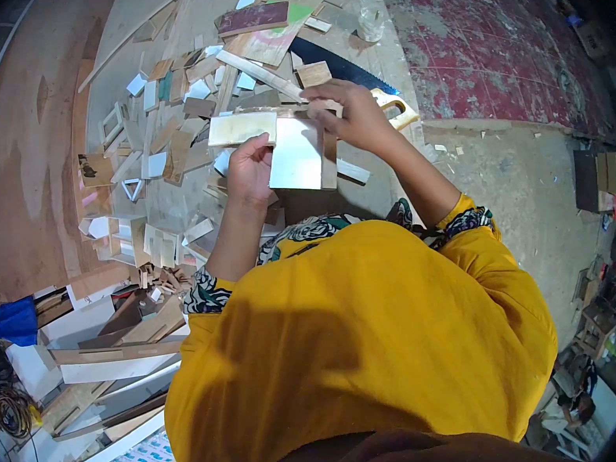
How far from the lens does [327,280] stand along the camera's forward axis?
24.0 cm

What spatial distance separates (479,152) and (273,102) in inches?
48.40

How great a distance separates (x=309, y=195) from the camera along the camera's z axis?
56.0cm

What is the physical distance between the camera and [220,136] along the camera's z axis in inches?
12.65

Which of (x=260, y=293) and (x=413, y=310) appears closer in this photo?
(x=413, y=310)

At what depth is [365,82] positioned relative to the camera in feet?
1.549

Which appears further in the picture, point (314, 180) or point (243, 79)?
point (243, 79)

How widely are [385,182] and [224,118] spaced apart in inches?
14.34

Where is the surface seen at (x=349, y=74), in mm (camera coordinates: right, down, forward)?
(102, -367, 474)

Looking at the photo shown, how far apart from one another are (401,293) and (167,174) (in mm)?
617

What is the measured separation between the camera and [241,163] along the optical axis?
30.6 cm

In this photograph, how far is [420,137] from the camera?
48.9cm

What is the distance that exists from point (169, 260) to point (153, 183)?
0.230 meters

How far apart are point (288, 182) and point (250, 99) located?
32.3cm

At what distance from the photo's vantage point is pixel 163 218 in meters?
0.603

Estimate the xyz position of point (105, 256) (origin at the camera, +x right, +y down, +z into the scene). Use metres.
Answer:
(-0.764, 0.088, 0.667)

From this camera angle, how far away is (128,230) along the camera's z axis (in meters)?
0.620

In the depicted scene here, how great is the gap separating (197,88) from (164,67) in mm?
160

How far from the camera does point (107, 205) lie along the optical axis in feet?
2.058

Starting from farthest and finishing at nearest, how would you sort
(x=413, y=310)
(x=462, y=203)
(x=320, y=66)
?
(x=320, y=66) > (x=462, y=203) > (x=413, y=310)

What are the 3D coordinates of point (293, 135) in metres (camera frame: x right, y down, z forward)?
(-0.021, -0.146, 0.348)

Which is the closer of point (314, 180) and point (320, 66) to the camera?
point (314, 180)

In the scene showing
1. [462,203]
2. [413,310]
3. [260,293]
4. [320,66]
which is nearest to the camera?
[413,310]
